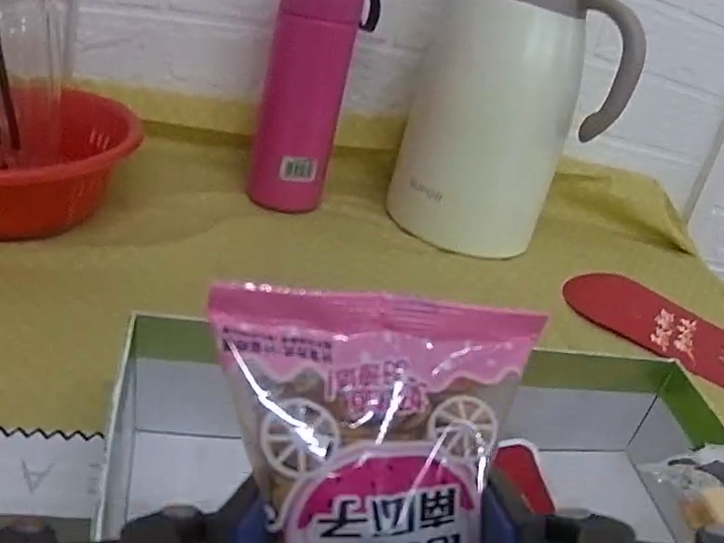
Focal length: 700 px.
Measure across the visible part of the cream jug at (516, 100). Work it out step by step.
Actual span ≈ 15.0 cm
Edge pixels: (423, 61), (597, 135)
Span in pixels = √((597 - 423)² + (135 - 61)²) = 189 px
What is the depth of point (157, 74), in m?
0.539
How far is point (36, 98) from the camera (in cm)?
40.8
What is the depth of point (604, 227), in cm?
69.2
